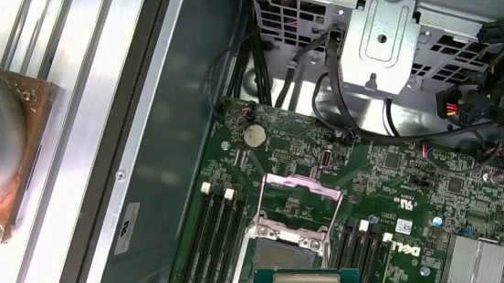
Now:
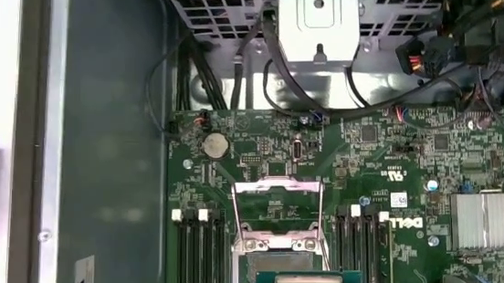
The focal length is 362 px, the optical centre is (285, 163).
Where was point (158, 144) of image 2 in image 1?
[204, 121]
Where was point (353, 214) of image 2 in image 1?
[361, 229]
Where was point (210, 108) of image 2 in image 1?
[257, 101]
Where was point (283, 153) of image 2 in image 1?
[312, 158]
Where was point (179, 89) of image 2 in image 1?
[233, 78]
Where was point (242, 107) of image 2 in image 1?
[285, 107]
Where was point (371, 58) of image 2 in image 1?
[411, 95]
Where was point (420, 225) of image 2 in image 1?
[417, 253]
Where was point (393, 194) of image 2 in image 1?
[399, 220]
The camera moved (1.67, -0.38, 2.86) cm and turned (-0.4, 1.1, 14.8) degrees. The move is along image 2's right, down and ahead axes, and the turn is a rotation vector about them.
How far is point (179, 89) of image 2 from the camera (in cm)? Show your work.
Same point in image 1: (233, 78)
Lens distortion: small
Without the rotation = (233, 78) rotated by (0.4, -1.1, -14.8) degrees = (205, 92)
Shift in x = 205 − 179 = 26 px
Pixels from centre = 205 − 285 = -80 px
Depth = (focal length × move right − pixels from centre × move ahead) / shift = (362 × 1.67 − (-80) × 2.86) / 26 = (604.54 − (-228.8)) / 26 = 833.34 / 26 = 32.1 cm
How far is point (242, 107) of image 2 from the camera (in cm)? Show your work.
Same point in image 1: (285, 107)
Lens distortion: small
Without the rotation = (285, 107) rotated by (0.4, -1.1, -14.8) degrees = (263, 107)
Shift in x = 263 − 242 = 21 px
Pixels from centre = 263 − 285 = -22 px
Depth = (focal length × move right − pixels from centre × move ahead) / shift = (362 × 1.67 − (-22) × 2.86) / 21 = (604.54 − (-62.92)) / 21 = 667.46 / 21 = 31.8 cm
